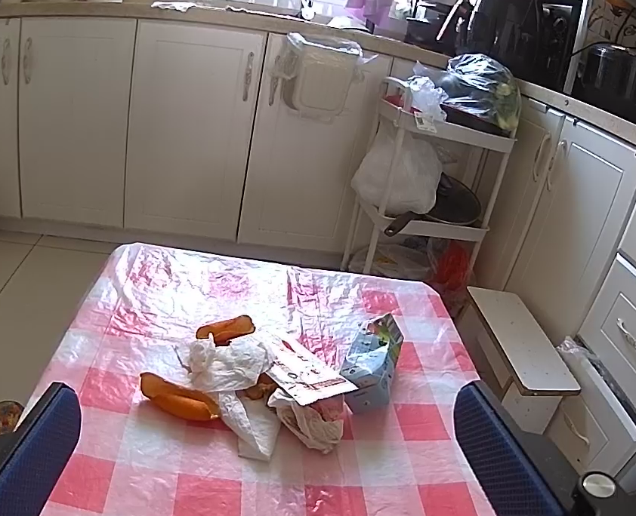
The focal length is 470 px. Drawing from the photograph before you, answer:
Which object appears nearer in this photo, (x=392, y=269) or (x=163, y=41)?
(x=163, y=41)

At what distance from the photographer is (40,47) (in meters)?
1.086

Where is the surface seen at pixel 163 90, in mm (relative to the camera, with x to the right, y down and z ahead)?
(-438, -489, 1229)

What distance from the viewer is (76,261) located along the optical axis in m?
1.337

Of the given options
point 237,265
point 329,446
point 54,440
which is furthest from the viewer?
point 237,265

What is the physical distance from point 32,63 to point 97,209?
0.521 metres

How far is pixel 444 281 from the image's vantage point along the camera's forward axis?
4.540ft

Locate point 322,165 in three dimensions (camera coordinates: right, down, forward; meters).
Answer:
(0.015, -0.277, 1.377)

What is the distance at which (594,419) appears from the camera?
0.816m

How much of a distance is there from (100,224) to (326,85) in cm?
84.5

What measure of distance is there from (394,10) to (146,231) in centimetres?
126.8

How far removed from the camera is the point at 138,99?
122.8cm

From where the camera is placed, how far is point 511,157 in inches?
50.11

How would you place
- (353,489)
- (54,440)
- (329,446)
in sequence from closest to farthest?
(54,440) → (353,489) → (329,446)

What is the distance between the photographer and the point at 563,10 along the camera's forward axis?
4.022ft

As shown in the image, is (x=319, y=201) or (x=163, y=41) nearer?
(x=163, y=41)

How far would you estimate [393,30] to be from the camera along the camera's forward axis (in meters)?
1.642

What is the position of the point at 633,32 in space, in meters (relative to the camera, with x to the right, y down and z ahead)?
(1.108, -0.755, 1.180)

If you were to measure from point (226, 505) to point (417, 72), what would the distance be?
111.6cm

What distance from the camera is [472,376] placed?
0.568m

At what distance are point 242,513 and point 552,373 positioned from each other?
2.624 ft

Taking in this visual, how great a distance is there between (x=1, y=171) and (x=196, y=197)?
67.3 centimetres

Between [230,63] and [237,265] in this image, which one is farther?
[230,63]
